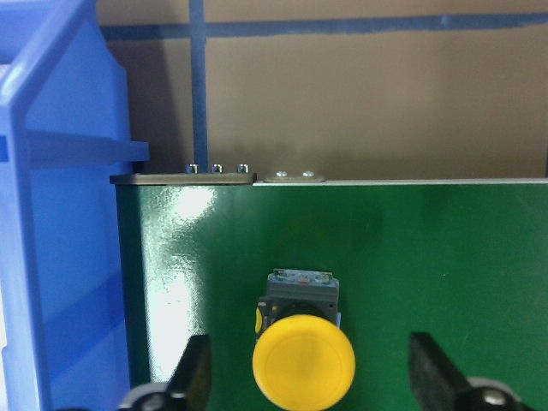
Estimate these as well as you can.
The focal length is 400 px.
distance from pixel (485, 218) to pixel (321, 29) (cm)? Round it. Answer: Estimated: 16 centimeters.
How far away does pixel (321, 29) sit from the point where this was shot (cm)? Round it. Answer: 27 centimeters from the camera.
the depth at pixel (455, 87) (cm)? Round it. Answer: About 27 centimeters from the camera.
